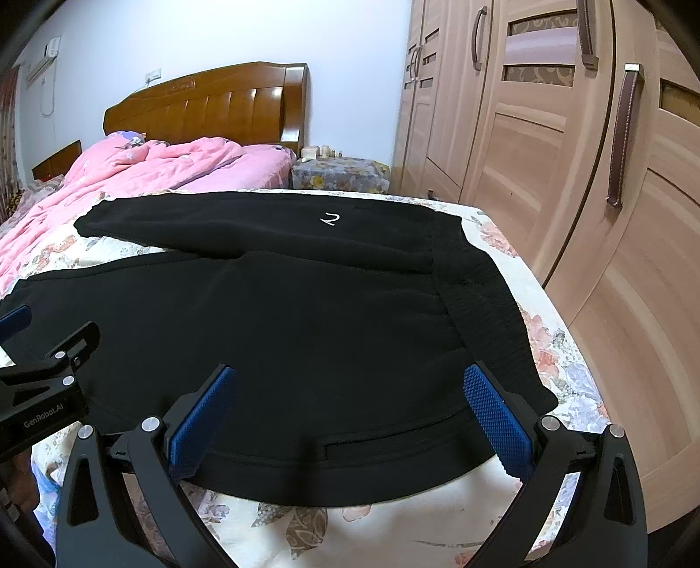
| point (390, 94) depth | 1516 mm |
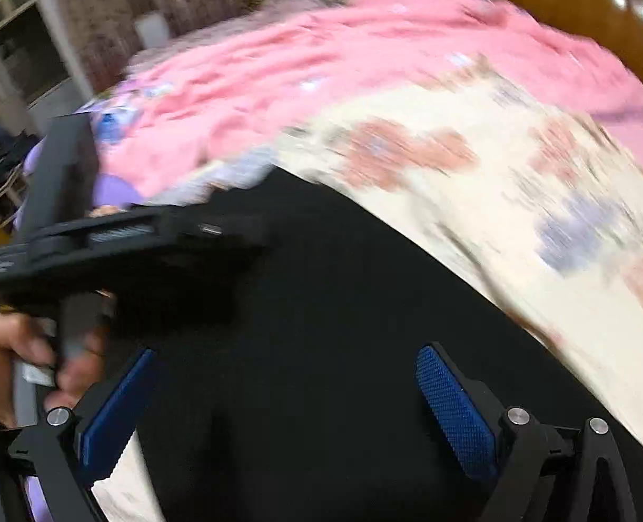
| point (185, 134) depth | 480 mm |
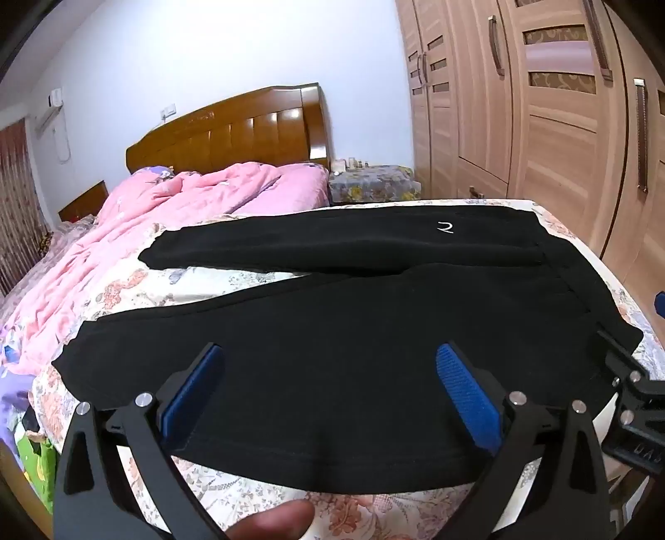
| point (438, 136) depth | 1173 mm |
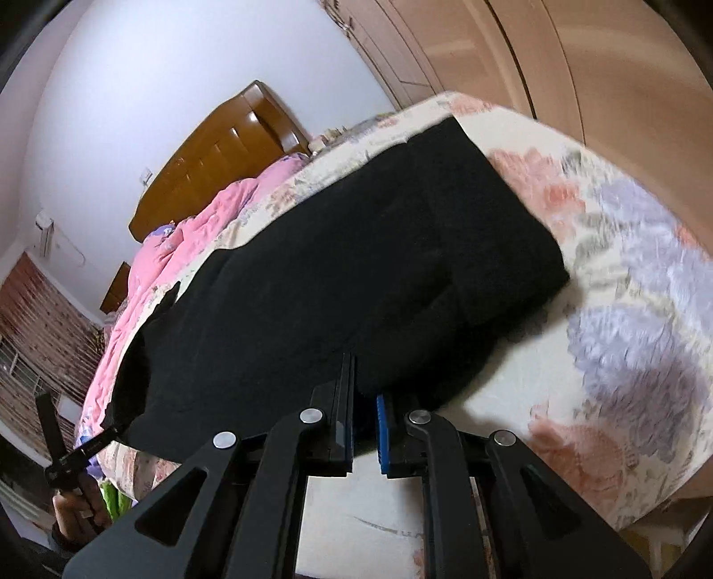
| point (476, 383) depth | 125 mm |
